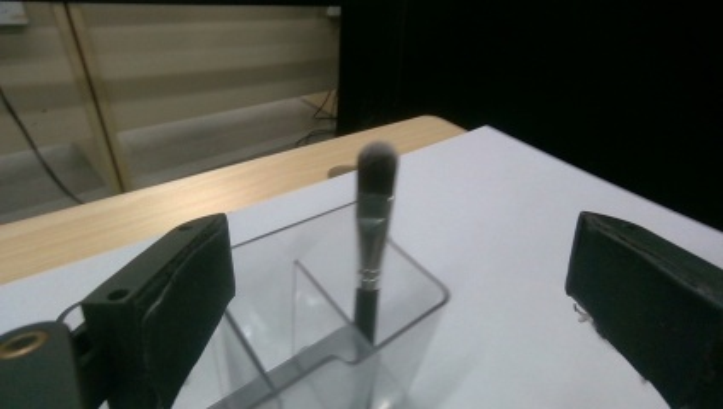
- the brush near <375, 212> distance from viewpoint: 17.0 cm
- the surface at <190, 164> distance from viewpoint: 155.8 cm
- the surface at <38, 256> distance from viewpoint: 27.6 cm
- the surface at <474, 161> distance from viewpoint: 44.9 cm
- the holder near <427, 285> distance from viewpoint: 16.4 cm
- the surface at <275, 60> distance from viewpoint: 149.5 cm
